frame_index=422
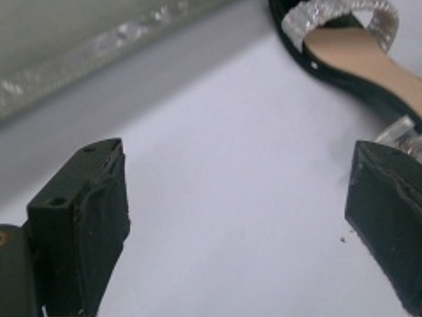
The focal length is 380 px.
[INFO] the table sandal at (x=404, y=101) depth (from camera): 10.8 inches
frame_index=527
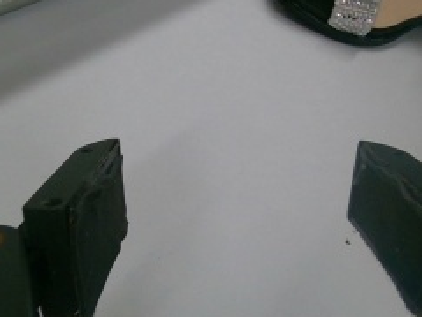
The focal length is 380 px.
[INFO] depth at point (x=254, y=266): 7.1 inches
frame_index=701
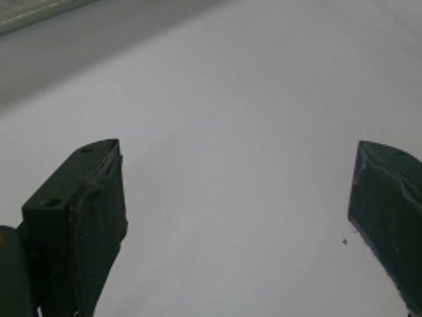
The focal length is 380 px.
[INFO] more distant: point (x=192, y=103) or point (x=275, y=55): point (x=275, y=55)
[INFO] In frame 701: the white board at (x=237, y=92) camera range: 10.4 inches
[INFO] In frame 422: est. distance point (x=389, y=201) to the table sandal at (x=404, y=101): 8.5 inches
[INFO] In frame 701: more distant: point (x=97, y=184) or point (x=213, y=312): point (x=213, y=312)
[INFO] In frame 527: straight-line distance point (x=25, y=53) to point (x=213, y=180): 4.6 inches
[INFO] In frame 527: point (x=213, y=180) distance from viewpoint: 7.7 inches
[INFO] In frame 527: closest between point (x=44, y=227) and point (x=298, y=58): point (x=44, y=227)
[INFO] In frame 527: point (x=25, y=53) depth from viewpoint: 7.8 inches
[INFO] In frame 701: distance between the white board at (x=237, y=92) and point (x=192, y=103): 1.5 inches
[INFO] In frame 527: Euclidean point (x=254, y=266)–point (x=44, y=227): 4.9 inches
